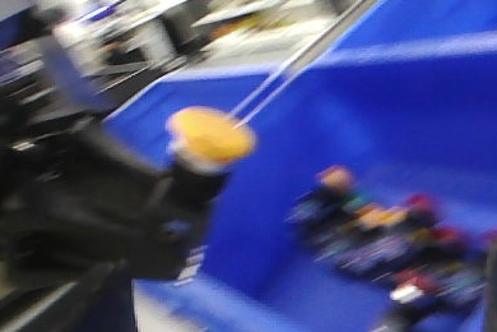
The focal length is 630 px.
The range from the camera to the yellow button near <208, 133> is 27cm.
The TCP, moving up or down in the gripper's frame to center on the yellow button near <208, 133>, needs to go 3cm down.
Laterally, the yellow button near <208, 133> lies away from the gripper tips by 4cm to the left.
